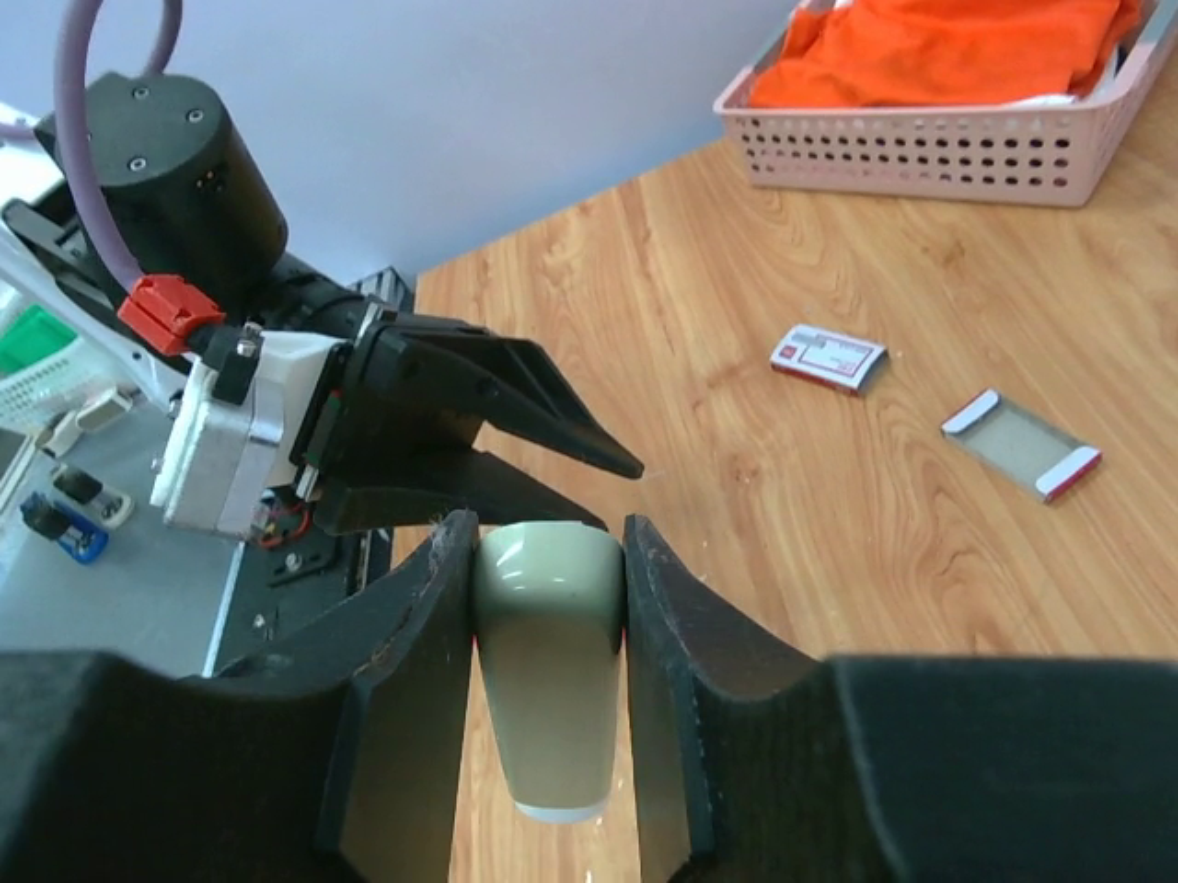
What distance is the white box from the camera at (m)? Tell me briefly. Close to 0.482 m.
Depth of the pink basket from the viewer (m)? Tell me briefly. Depth: 0.515 m.
Can u tell how long the white box is
Use m. Tell me briefly. About 0.068 m, I think.
If you stretched a string from the pink basket at (921, 138) straight to the white box at (829, 355), how long would it be (m)? Tell me briefly. My estimate is 0.183 m.
